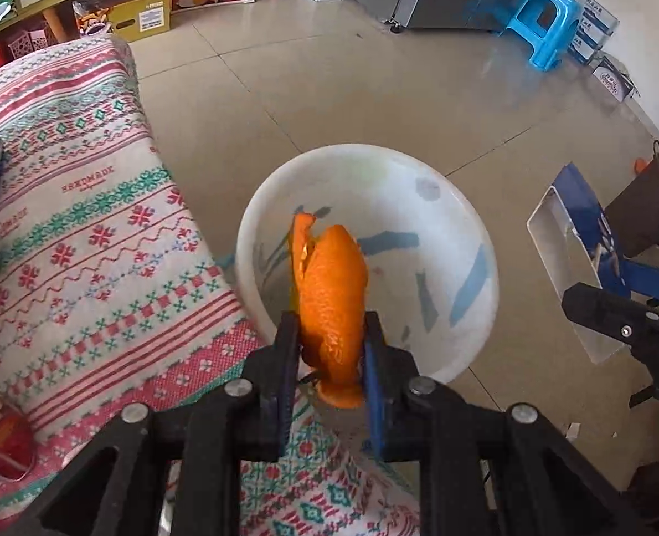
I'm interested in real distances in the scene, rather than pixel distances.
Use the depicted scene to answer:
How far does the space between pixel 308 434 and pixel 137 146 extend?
21.3cm

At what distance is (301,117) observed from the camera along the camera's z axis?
2.221 ft

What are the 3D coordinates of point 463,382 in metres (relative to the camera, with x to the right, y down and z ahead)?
(0.224, 0.196, 0.523)

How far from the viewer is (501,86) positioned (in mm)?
1000

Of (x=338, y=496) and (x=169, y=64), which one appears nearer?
(x=338, y=496)

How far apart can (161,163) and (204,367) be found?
13.7cm

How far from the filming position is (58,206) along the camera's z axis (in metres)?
0.164

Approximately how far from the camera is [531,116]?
969 mm

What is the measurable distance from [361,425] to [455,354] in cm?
18.9

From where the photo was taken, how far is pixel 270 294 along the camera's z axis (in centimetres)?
28.2

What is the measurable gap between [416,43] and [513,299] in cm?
91.4

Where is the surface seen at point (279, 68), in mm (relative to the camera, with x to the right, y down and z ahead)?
(-125, -493, 738)

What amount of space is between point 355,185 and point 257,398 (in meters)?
0.232

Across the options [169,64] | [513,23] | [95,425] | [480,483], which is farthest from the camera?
[513,23]

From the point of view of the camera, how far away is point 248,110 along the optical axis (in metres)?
0.654

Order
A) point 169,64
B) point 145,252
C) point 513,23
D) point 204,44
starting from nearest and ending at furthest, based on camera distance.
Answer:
point 145,252 → point 169,64 → point 204,44 → point 513,23

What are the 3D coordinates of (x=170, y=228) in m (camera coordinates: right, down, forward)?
(-0.094, -0.022, 0.185)

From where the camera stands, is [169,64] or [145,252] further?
[169,64]

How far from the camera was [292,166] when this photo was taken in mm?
229

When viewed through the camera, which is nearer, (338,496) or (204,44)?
(338,496)

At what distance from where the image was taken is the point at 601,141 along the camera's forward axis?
1116 mm

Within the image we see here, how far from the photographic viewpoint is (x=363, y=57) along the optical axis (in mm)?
843

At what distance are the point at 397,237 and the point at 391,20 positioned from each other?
41.07 inches
